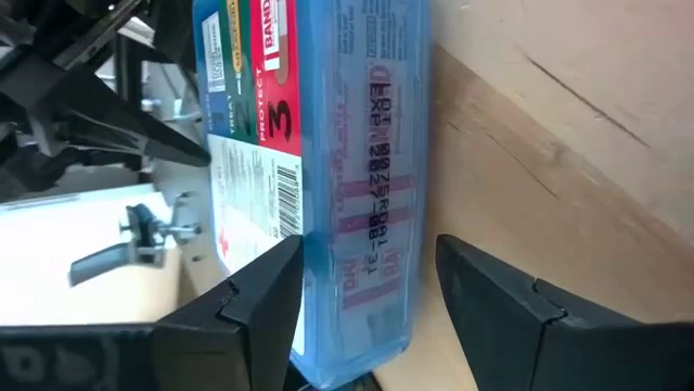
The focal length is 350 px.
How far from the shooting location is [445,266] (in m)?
0.098

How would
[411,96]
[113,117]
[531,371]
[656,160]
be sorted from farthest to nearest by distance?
[113,117]
[411,96]
[656,160]
[531,371]

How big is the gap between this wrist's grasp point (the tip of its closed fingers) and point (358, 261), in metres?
0.007

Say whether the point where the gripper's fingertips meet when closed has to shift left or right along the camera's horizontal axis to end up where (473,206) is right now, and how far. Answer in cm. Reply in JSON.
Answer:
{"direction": "right", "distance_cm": 3.4}

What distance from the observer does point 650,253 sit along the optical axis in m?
0.088

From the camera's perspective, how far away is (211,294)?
67mm

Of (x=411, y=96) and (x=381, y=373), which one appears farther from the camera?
(x=381, y=373)

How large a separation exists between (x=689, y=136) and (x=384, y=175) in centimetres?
7.3

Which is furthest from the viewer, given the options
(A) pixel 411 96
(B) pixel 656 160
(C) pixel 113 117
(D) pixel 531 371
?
(C) pixel 113 117

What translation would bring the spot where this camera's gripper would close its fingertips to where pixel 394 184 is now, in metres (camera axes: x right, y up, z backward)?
(0.005, 0.022, -0.004)

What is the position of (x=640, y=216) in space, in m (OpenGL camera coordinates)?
(0.074, -0.005, -0.088)

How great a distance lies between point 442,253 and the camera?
0.100m

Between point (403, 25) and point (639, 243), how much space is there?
8.8 centimetres

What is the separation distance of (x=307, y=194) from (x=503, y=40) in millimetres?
76

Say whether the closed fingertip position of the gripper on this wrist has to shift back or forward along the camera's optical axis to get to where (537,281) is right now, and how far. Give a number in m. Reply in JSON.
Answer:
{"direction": "back", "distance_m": 0.035}

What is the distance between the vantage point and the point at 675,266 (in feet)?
0.277

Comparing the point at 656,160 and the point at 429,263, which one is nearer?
the point at 656,160

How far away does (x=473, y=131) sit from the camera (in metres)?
0.119

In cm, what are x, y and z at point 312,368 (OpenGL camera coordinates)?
(-1.1, -5.5, -11.2)

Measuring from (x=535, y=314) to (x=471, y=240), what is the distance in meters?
0.067

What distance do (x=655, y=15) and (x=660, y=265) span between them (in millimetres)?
59

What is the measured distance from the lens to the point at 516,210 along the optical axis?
0.112m

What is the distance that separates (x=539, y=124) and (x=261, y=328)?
0.093m

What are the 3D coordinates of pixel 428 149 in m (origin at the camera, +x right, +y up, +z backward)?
(0.032, 0.018, -0.134)

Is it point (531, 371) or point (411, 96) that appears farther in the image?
point (411, 96)

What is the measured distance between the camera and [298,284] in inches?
3.73

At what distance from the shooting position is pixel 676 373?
0.039 m
